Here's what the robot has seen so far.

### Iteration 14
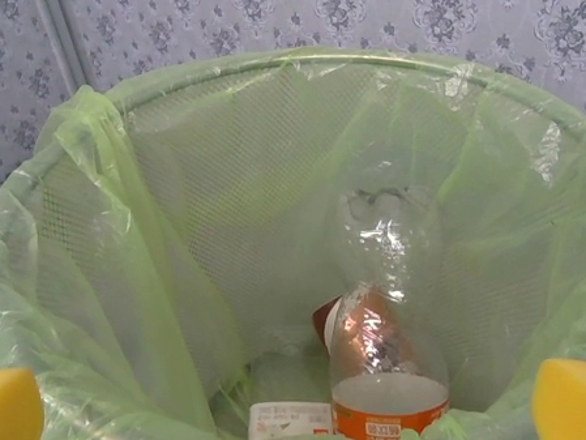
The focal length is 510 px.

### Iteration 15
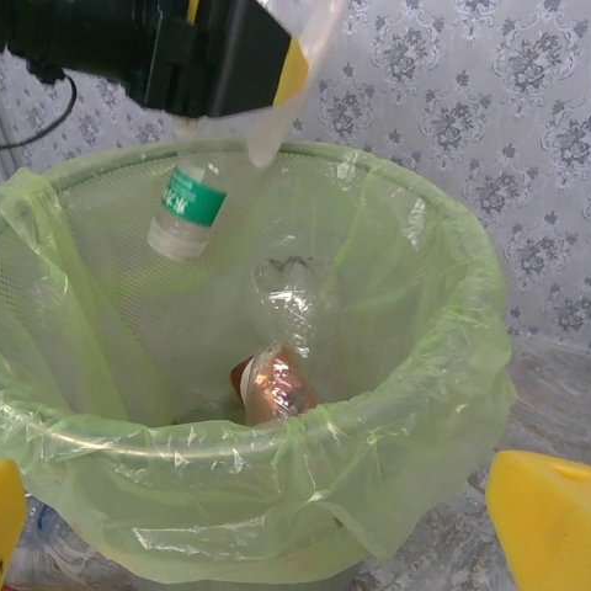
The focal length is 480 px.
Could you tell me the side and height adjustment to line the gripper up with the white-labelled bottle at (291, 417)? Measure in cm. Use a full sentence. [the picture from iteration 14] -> Lining the jaws up with the white-labelled bottle at (291, 417) requires a translation of 0.7 cm right and 22.3 cm down.
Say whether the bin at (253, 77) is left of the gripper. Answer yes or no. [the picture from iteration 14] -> Yes
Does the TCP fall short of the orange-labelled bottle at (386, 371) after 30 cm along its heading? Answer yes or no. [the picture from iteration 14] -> No
